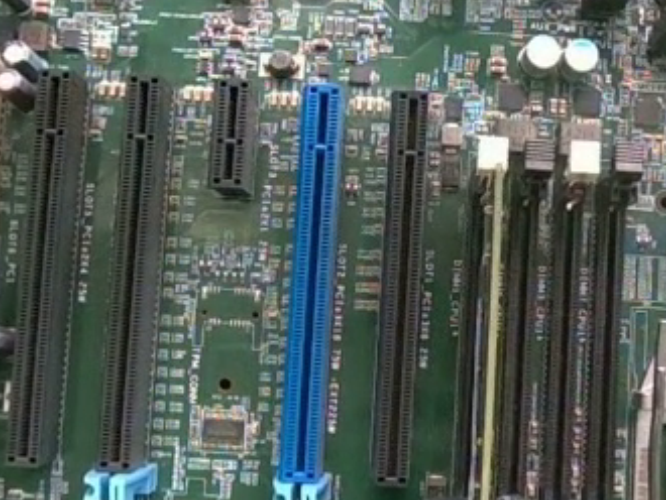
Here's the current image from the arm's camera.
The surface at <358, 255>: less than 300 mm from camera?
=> yep
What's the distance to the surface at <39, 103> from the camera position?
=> roughly 192 mm
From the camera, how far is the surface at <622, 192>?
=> roughly 174 mm
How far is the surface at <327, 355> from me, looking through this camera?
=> roughly 186 mm
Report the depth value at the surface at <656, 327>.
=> roughly 183 mm
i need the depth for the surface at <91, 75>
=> roughly 199 mm
